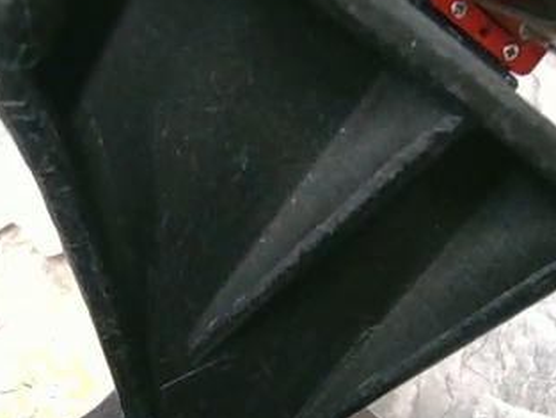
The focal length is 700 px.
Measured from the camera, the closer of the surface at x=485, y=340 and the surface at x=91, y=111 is the surface at x=91, y=111.
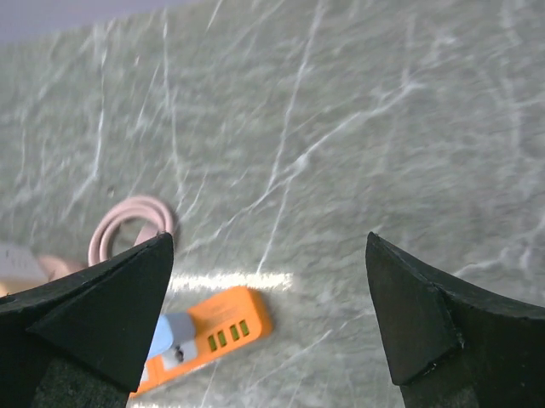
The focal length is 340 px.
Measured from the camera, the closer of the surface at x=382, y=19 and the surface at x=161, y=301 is the surface at x=161, y=301.
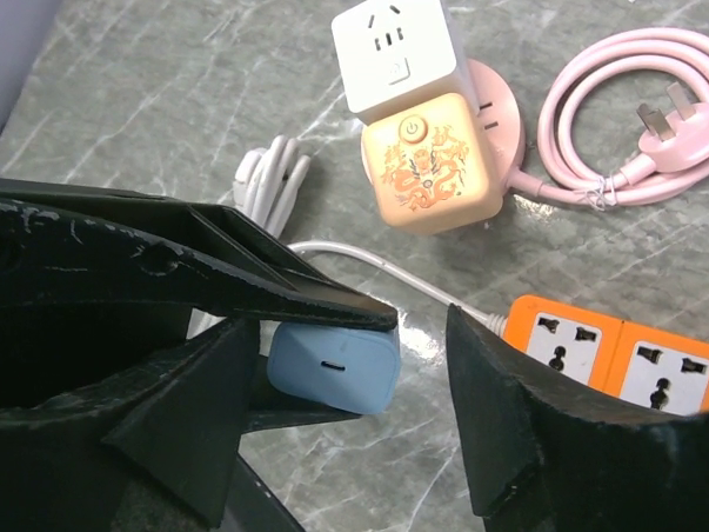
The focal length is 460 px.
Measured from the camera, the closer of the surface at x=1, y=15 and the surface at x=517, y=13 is the surface at x=517, y=13.
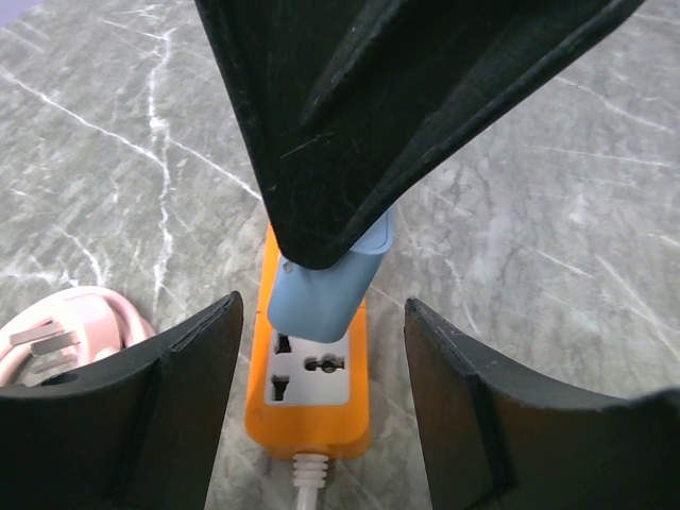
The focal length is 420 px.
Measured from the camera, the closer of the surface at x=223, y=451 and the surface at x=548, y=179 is the surface at x=223, y=451.
